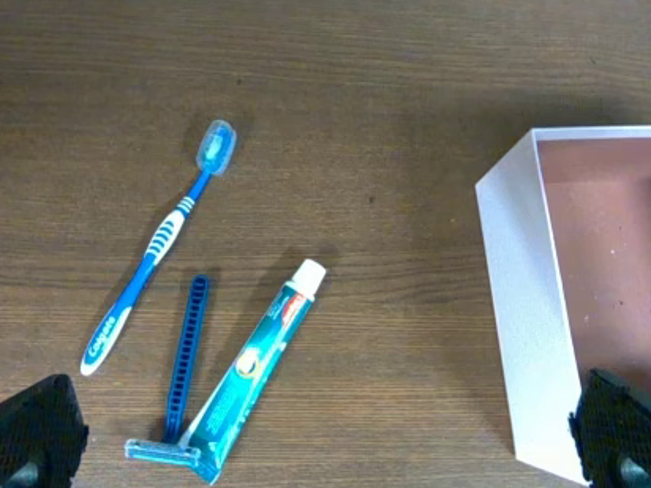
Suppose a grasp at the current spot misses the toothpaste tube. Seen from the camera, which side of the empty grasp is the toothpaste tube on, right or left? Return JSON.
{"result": "left"}
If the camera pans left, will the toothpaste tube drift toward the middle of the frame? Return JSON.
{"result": "yes"}
